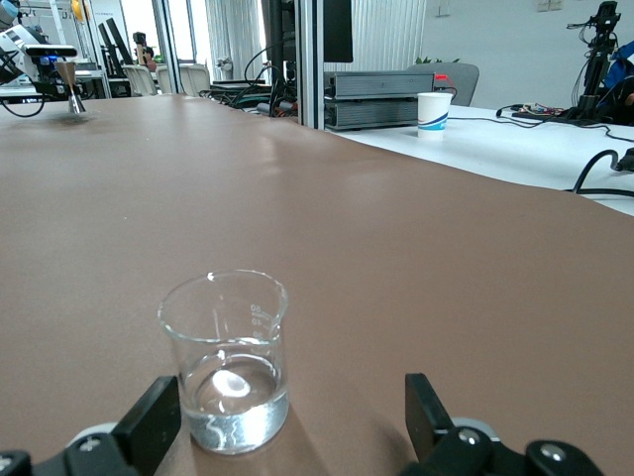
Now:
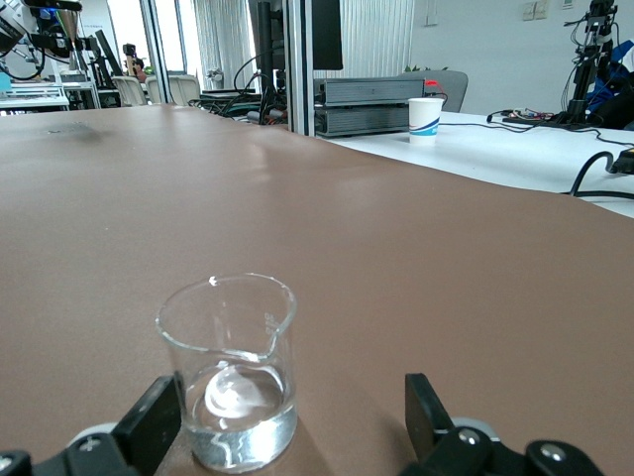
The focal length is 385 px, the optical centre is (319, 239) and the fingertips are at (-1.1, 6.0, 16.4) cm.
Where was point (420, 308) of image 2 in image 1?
[422, 301]
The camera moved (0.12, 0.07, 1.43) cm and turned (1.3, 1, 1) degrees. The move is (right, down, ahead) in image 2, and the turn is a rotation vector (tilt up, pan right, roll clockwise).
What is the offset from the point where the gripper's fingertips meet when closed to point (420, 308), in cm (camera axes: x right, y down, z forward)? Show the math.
In image 1: (422, 301)
Lens distortion: small
Without the rotation = (422, 301) rotated by (-1.3, -1, -1) degrees = (416, 308)
Disparity in x = 416 − 420 = -4 px, too small to triangulate
Estimated depth ≈ 23.4 cm
Right of the camera = (x − centre x) × depth / focal length = (420 − 319) × 23.4 / 385 = 6.1 cm
Down from the camera = (y − centre y) × depth / focal length = (308 − 239) × 23.4 / 385 = 4.2 cm
Offset = (right, down, depth) − fingertips = (6.1, 4.2, 23.4) − (-1.1, 6.0, 16.4) = (7.2, -1.8, 7.0) cm
If I closed now, would that point be between the fingertips? no
